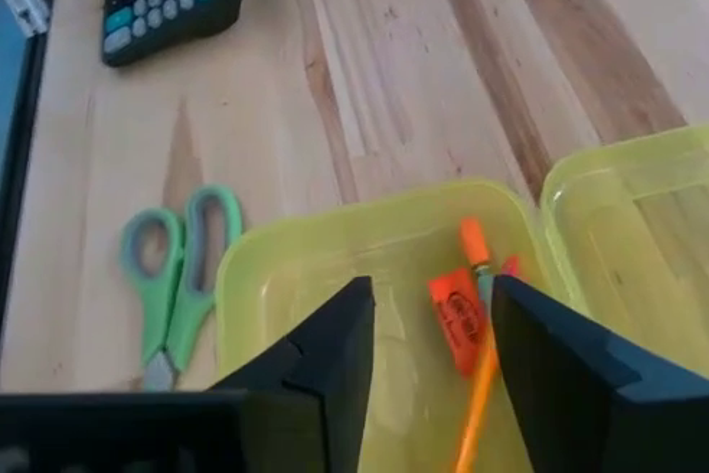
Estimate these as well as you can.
In the left-right direction, the lid located at x=692, y=212 is displaced from the claw by 131 mm right.
In the gripper's forward direction, the gap from the tips to the lid located at x=692, y=212 measures 112 mm.
